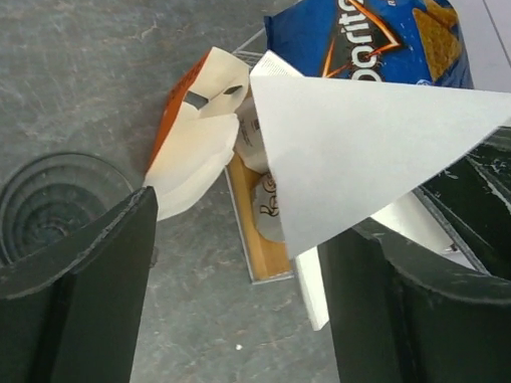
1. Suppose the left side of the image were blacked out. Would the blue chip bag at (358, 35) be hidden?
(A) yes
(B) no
(B)
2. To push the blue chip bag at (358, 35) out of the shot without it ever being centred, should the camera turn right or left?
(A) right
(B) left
(B)
